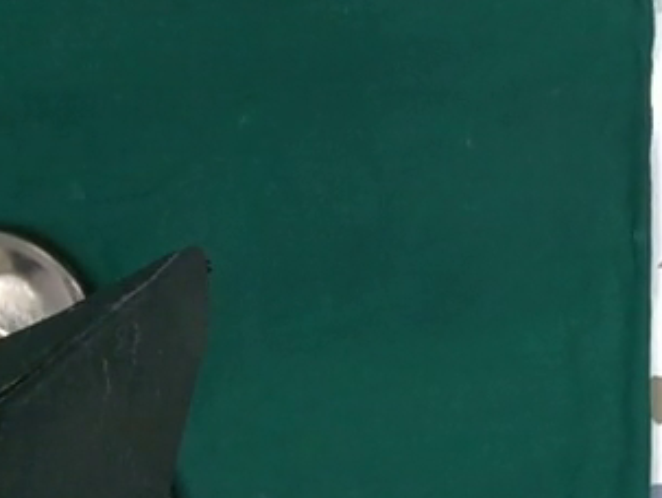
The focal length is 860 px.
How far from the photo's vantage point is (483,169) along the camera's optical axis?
0.27 metres

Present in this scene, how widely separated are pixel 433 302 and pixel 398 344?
0.02 metres

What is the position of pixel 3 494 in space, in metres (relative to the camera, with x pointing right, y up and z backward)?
(-0.031, -0.023, -0.089)

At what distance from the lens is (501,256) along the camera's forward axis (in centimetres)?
28.6

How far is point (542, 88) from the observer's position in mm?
260

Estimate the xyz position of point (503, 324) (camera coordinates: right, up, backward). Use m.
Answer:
(0.060, -0.026, -0.297)

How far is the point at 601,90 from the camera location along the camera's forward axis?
0.845 feet

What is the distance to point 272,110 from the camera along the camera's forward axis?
0.903 ft

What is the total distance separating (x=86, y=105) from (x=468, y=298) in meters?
0.14

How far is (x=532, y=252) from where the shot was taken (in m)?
0.28

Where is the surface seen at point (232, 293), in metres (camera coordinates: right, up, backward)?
(-0.033, -0.015, -0.305)

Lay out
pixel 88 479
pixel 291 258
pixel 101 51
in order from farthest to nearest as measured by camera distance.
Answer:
pixel 291 258 > pixel 101 51 > pixel 88 479

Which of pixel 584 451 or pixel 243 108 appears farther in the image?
pixel 584 451

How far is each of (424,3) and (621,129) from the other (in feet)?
0.24

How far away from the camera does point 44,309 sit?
1.034 feet

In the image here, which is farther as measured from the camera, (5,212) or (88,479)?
(5,212)

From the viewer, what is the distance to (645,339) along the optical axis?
292mm

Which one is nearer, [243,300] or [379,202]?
[379,202]

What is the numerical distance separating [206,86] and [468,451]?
16.1 centimetres

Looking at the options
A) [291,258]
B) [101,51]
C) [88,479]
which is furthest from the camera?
[291,258]

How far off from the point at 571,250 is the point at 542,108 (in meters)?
0.05

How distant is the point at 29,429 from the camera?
9.4cm

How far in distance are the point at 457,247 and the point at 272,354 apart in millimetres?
77
